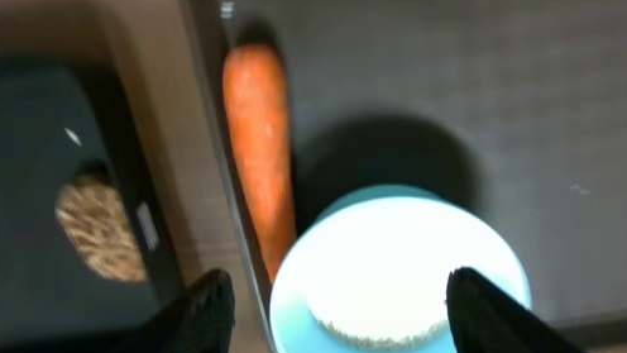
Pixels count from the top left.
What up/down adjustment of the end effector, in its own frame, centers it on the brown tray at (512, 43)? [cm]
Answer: 2.6 centimeters up
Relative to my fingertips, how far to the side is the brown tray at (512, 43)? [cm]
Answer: 8.9 centimeters right
